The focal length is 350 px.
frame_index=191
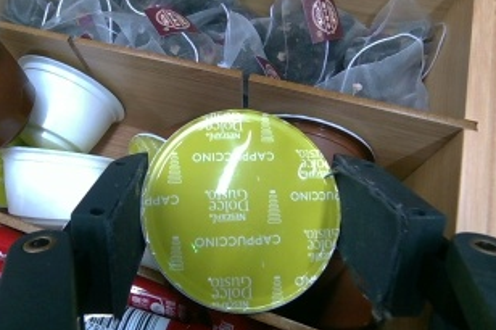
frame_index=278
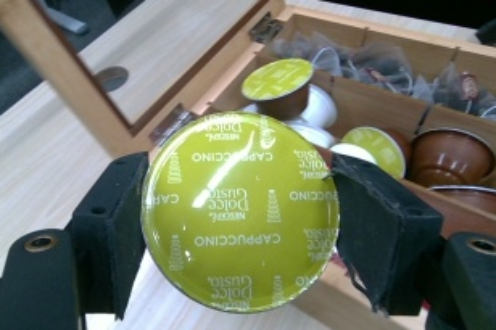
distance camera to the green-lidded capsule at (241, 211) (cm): 8.2
